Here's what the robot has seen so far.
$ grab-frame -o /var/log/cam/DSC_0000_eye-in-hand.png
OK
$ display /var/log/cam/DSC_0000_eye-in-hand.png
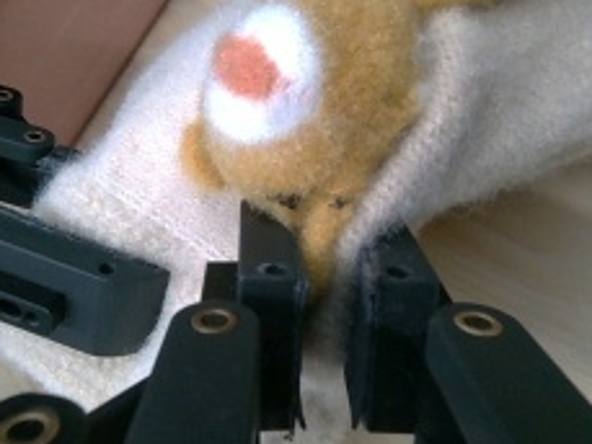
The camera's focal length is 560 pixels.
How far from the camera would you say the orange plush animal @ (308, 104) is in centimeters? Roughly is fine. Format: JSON {"estimate_cm": 9}
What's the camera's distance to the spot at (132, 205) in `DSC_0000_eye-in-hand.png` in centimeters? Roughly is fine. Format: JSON {"estimate_cm": 11}
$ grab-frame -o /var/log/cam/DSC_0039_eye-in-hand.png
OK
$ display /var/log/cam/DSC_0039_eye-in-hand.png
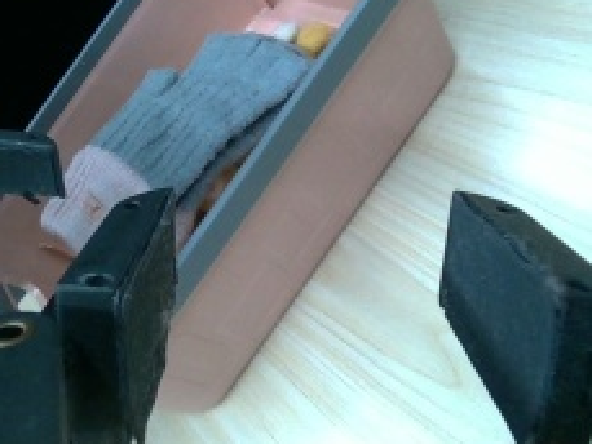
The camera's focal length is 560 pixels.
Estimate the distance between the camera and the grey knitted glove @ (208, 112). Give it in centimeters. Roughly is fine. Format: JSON {"estimate_cm": 28}
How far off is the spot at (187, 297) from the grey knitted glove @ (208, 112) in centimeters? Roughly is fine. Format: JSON {"estimate_cm": 10}
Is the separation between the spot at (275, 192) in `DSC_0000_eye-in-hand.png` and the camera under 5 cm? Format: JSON {"estimate": false}
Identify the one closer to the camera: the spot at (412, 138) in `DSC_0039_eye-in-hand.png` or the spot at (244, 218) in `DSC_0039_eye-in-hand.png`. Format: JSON {"estimate": "spot at (244, 218) in `DSC_0039_eye-in-hand.png`"}
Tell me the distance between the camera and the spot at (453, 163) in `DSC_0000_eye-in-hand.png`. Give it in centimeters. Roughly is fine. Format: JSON {"estimate_cm": 9}
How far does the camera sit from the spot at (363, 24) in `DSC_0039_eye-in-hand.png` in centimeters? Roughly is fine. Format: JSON {"estimate_cm": 23}
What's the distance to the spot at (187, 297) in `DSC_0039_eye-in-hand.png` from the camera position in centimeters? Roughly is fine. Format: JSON {"estimate_cm": 23}
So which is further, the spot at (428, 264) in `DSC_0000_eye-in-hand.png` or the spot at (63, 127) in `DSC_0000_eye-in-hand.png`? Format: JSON {"estimate": "spot at (63, 127) in `DSC_0000_eye-in-hand.png`"}
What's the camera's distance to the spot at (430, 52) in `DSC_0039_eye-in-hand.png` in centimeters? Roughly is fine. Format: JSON {"estimate_cm": 27}
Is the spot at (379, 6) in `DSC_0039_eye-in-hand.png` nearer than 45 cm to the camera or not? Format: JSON {"estimate": true}
